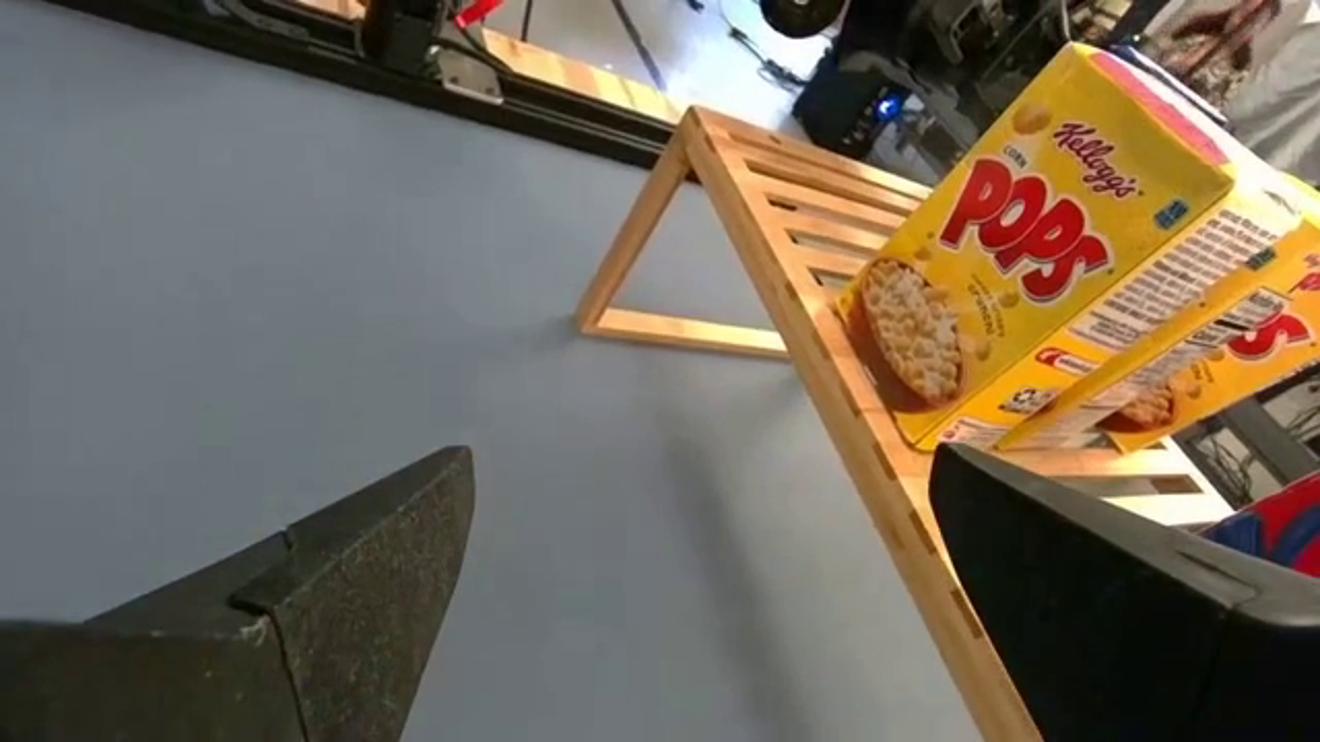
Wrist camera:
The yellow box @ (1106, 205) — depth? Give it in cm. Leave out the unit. 18.7
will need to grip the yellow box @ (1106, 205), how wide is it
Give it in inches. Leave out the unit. 3.2
